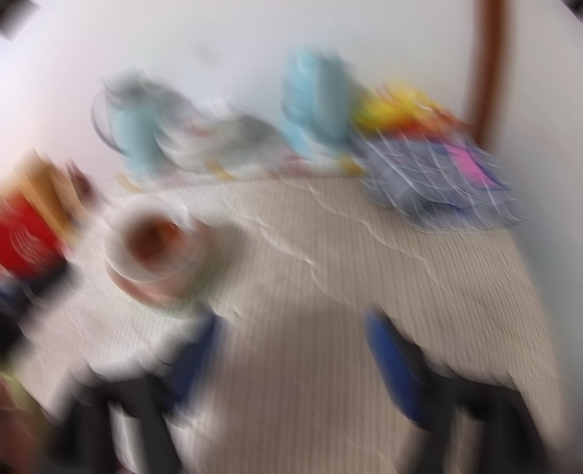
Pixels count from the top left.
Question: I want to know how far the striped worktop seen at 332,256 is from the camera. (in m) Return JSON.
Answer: {"result_m": 0.321}

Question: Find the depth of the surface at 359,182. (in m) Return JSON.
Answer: {"result_m": 0.427}

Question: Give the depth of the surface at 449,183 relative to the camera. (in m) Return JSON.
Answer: {"result_m": 0.359}

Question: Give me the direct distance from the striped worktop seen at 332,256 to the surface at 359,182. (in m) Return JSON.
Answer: {"result_m": 0.174}

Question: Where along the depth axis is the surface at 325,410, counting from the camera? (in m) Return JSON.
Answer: {"result_m": 0.196}

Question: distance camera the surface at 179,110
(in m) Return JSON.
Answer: {"result_m": 0.555}

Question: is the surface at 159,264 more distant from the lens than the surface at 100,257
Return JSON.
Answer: {"result": false}

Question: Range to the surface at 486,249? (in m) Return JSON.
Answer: {"result_m": 0.304}

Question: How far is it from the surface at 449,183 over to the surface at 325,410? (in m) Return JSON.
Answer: {"result_m": 0.384}

